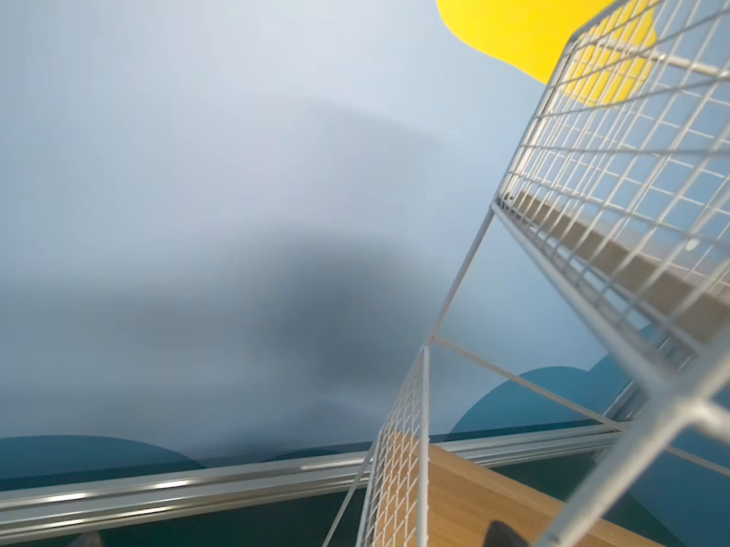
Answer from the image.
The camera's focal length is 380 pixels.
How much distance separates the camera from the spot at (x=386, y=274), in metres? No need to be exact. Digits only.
0.39
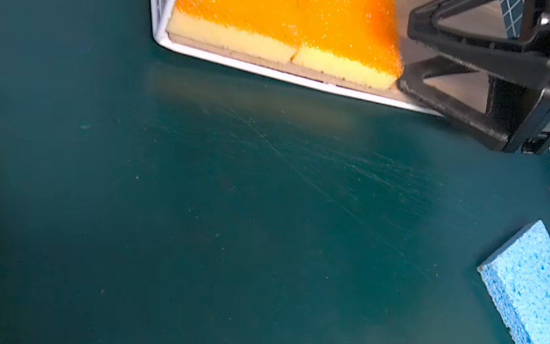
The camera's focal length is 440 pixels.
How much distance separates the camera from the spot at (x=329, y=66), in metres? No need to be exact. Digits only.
0.28
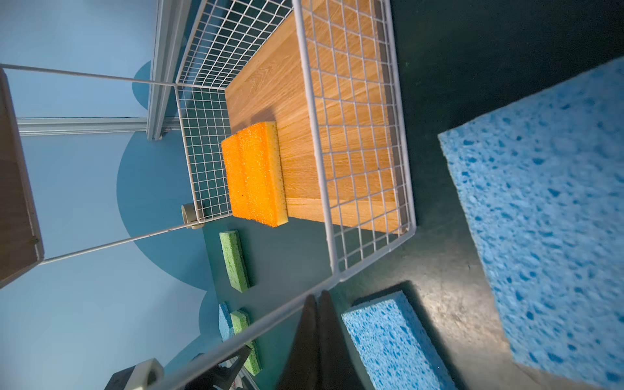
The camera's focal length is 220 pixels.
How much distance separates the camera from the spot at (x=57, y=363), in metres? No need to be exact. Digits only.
0.57
